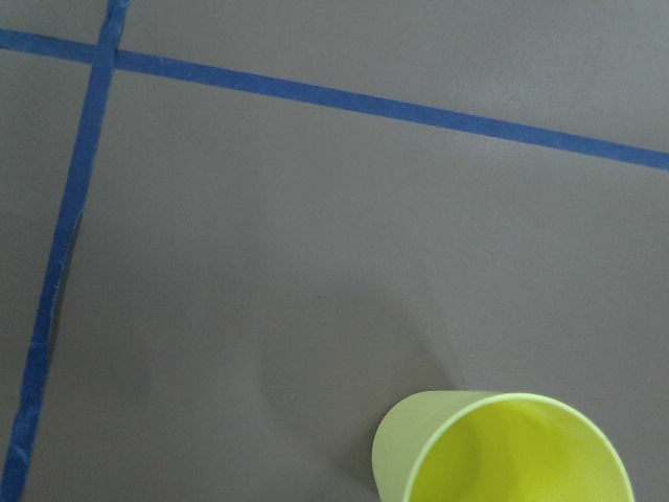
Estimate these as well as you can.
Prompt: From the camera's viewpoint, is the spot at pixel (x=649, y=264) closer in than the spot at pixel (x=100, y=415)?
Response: Nope.

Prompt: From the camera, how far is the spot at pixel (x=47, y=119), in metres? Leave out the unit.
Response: 0.222

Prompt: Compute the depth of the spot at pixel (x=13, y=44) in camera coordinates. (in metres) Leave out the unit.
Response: 0.224

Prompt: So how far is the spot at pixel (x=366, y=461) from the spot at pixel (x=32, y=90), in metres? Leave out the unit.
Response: 0.228

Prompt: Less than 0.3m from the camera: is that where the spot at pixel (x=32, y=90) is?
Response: Yep.

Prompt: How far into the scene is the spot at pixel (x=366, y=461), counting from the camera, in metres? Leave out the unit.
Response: 0.220

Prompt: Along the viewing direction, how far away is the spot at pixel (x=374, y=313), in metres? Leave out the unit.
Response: 0.230

